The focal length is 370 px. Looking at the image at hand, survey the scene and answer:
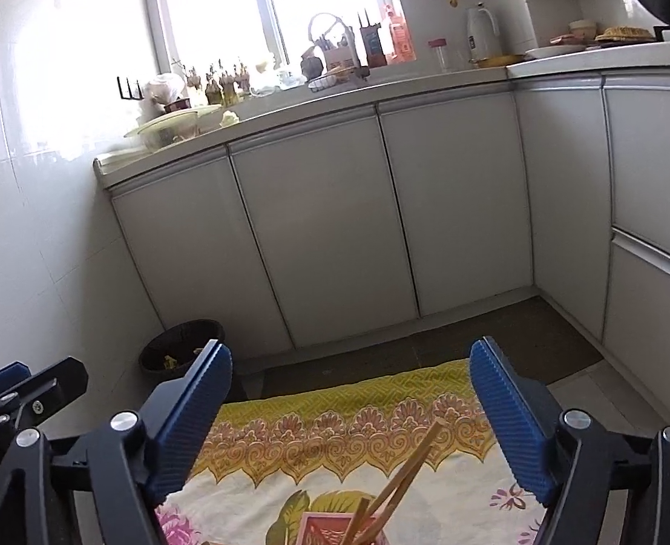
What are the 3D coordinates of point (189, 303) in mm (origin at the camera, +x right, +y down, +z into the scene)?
(-446, 98, 1087)

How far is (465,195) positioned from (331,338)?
1.938ft

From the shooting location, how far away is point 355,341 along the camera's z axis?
1.196 metres

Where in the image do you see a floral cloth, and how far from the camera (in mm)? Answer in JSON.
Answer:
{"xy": [449, 484], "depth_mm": 390}

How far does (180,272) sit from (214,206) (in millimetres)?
235

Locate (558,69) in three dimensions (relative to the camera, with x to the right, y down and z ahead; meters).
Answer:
(0.480, -0.430, 0.610)

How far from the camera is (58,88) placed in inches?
27.96

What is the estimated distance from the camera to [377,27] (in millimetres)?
1266

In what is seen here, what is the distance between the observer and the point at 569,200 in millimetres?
781

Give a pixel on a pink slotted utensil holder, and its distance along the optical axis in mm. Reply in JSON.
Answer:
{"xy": [325, 544], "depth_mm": 294}

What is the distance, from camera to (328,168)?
948 millimetres

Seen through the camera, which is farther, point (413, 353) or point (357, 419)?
point (413, 353)

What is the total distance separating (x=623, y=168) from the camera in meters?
0.547

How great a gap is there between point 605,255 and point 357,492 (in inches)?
28.16

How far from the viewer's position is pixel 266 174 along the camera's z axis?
94.6 cm

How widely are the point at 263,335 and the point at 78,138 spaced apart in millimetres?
815

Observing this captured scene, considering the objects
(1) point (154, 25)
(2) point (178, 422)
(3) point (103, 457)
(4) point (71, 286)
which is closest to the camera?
(3) point (103, 457)

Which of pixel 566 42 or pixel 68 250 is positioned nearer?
pixel 68 250

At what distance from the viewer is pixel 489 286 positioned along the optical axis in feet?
3.684
